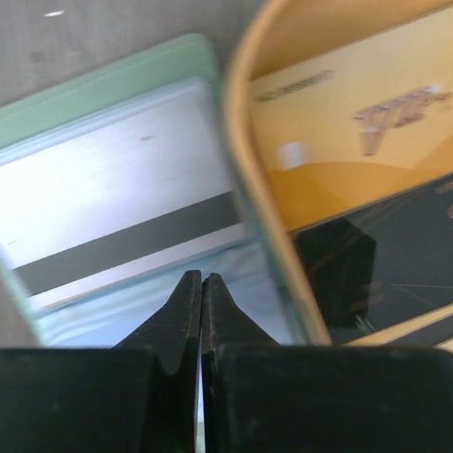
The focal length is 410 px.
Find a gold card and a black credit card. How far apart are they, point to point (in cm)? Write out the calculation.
Gold card: pixel (378, 115), depth ~ 13.9 cm
Black credit card: pixel (406, 255), depth ~ 15.8 cm
Gap across the image ~ 5.2 cm
Depth gap = 15.8 - 13.9 = 1.9 cm
Total distance = sqrt(gap across the image**2 + depth gap**2) = sqrt(5.2**2 + 1.9**2) = 5.5 cm
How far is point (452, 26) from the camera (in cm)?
13.1
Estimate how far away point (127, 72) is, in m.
0.135
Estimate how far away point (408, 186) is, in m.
0.148
